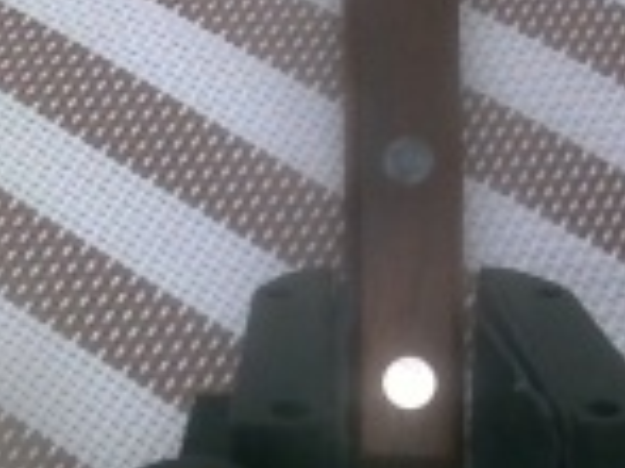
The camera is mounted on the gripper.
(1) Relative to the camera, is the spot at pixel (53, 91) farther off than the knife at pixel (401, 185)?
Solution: yes
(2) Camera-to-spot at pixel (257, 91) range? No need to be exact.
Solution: 5 inches
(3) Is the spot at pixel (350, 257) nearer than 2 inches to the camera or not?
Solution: no
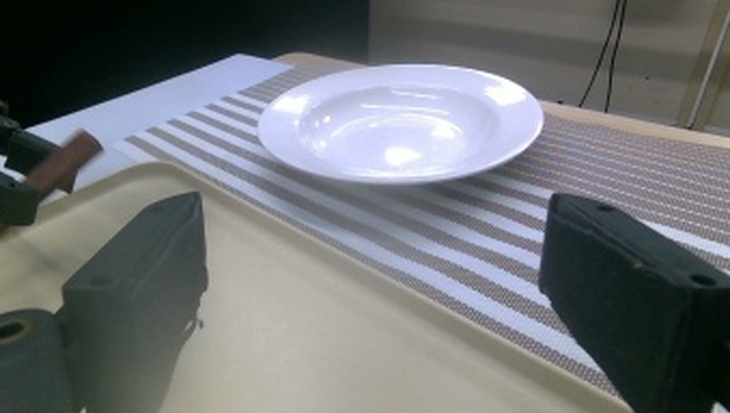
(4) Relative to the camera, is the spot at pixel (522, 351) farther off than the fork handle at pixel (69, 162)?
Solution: no
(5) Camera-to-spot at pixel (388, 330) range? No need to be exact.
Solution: 9 inches
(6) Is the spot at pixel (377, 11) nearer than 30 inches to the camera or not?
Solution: no
